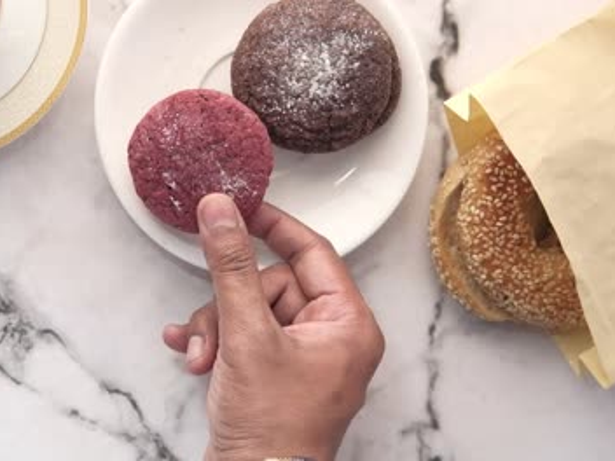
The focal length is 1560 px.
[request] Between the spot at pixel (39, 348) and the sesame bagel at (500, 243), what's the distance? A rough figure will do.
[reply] 227 mm
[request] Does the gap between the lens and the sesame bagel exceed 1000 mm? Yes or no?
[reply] no
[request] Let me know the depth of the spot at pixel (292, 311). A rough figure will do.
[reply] 727 mm
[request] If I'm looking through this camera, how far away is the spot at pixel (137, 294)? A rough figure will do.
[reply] 766 mm
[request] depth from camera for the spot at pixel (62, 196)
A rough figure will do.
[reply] 760 mm
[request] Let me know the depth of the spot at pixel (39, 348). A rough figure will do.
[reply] 762 mm
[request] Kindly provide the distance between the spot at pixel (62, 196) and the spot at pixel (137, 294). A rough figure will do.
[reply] 60 mm
